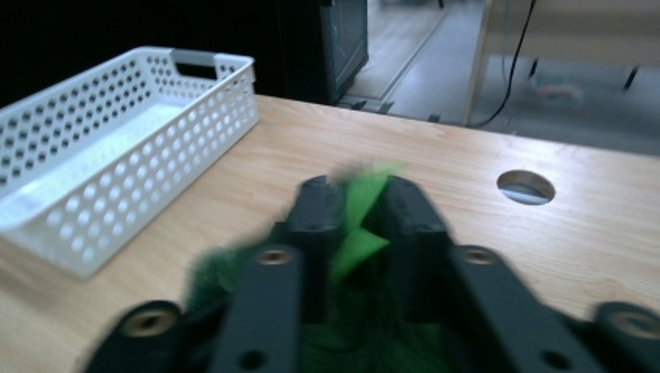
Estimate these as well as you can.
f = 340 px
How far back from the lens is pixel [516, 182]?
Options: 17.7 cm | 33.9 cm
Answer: 33.9 cm
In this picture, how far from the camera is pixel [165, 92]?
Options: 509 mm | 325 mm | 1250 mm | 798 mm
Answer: 509 mm
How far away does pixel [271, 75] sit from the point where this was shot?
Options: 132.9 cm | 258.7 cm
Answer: 132.9 cm
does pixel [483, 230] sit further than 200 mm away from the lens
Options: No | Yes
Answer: Yes
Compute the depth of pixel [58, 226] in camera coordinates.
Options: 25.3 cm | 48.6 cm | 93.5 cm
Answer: 25.3 cm
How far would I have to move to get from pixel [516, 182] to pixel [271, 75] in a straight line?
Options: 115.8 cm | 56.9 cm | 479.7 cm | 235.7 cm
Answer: 115.8 cm
